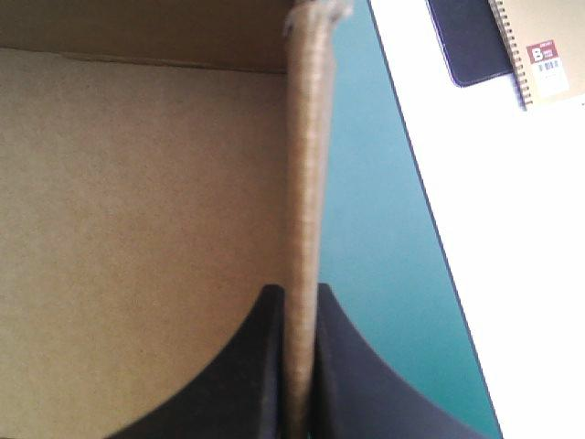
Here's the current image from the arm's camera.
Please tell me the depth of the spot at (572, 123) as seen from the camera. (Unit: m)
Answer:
0.388
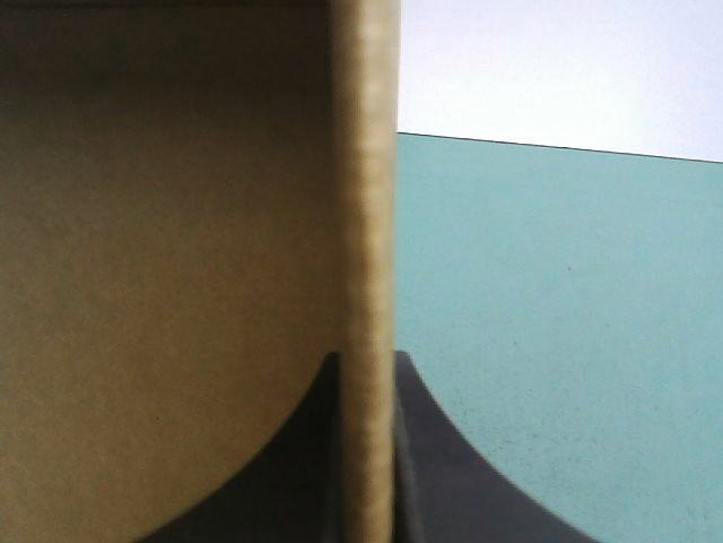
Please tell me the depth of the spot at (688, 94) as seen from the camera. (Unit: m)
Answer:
0.548
